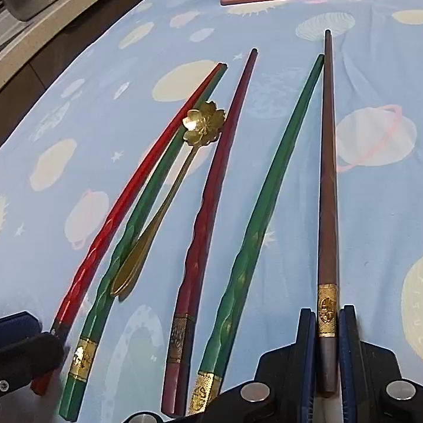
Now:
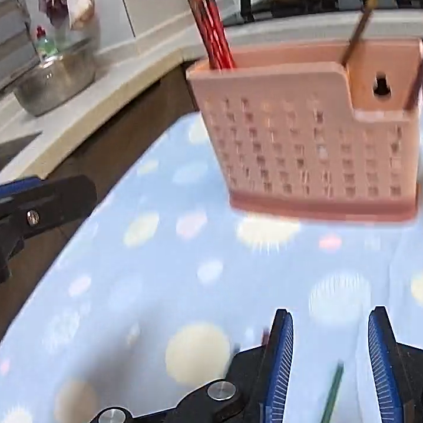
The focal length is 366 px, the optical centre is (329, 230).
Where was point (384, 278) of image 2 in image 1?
[367, 14]
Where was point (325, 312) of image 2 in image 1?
[312, 32]
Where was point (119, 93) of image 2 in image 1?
out of view
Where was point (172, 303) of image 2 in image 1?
[164, 61]
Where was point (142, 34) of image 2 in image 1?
out of view
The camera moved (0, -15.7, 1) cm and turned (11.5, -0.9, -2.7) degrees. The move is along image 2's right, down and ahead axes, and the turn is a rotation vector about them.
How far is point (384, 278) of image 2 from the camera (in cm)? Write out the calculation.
In image 1: (367, 14)
Lens distortion: too large to triangulate
Depth: about 27.9 cm
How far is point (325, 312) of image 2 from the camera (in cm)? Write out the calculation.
In image 1: (312, 32)
Lens distortion: too large to triangulate
Depth: about 26.3 cm
